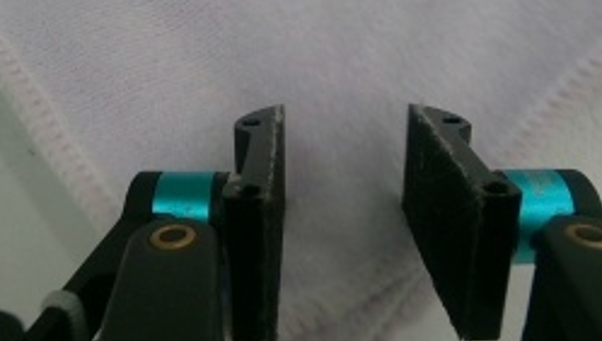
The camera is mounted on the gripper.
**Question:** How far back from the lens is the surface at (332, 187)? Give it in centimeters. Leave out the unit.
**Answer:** 12.3

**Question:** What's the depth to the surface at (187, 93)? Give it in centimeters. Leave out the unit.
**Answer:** 13.9

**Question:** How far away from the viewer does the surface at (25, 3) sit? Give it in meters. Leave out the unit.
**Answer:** 0.158

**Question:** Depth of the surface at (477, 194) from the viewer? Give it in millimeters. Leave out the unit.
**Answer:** 73

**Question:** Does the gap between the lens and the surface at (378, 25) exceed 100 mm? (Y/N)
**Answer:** Y

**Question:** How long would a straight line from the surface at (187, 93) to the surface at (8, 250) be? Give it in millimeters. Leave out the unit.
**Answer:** 58

